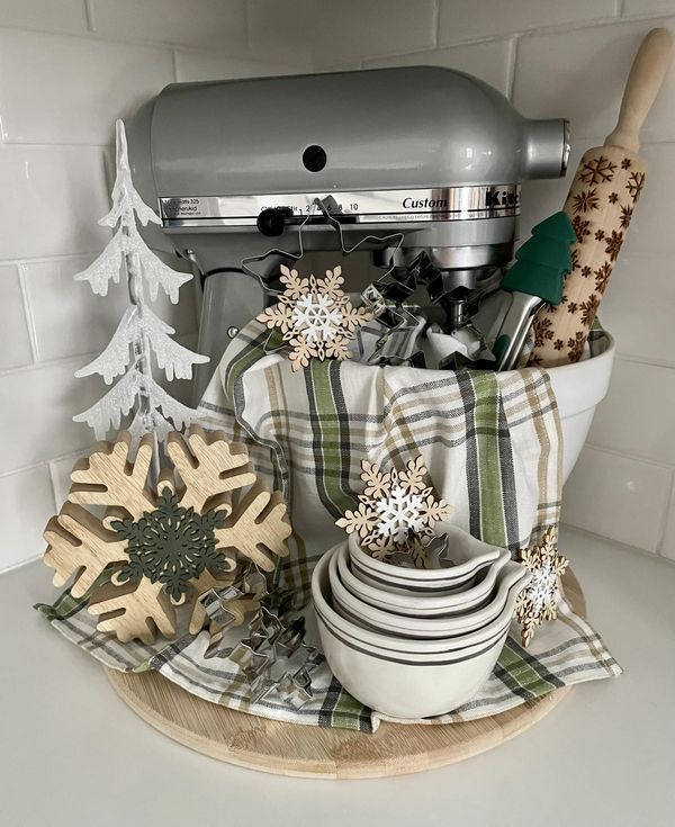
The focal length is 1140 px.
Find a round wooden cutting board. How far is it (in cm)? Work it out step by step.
Position in the image: (325, 742)
Edge pixels: (143, 718), (568, 691)
Apparent size = √((568 - 143)² + (718 - 691)²) = 426 px
Actual size ≈ 27.5 cm
Distance from the camera = focal length · actual size / apparent size = 1140 · 27.5 / 426 = 73.6 cm
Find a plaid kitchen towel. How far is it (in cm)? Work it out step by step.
Position in the image: (324, 479)
Edge pixels: (41, 610), (558, 461)
Apparent size = √((558 - 41)² + (610 - 461)²) = 538 px
Actual size ≈ 37.8 cm
Distance from the camera = focal length · actual size / apparent size = 1140 · 37.8 / 538 = 80.1 cm
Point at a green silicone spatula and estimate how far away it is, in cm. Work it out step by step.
Position in the image: (533, 284)
Edge pixels: (497, 369), (564, 213)
Apparent size = √((564 - 497)² + (369 - 213)²) = 170 px
Actual size ≈ 12.2 cm
Distance from the camera = focal length · actual size / apparent size = 1140 · 12.2 / 170 = 81.8 cm
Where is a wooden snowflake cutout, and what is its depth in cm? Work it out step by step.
Position in the image: (163, 531)
Edge pixels: (55, 576), (278, 493)
Apparent size = √((278 - 55)² + (576 - 493)²) = 238 px
Actual size ≈ 16.8 cm
Distance from the camera = focal length · actual size / apparent size = 1140 · 16.8 / 238 = 80.5 cm
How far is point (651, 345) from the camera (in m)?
0.94
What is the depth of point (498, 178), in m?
0.86
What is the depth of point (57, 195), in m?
0.92
